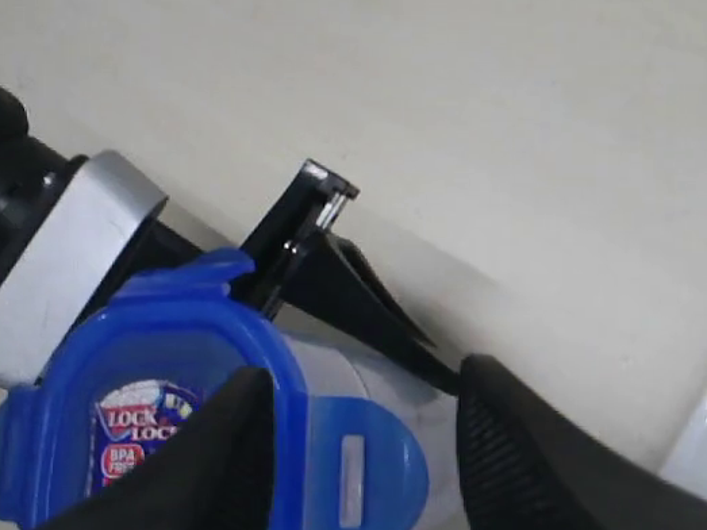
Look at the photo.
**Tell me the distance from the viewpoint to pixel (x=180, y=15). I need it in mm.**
472

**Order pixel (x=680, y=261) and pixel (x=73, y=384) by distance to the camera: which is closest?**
pixel (x=73, y=384)

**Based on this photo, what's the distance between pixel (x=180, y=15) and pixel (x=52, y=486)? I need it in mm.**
390

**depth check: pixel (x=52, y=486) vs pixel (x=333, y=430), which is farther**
pixel (x=52, y=486)

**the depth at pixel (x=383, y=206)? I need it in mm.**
355

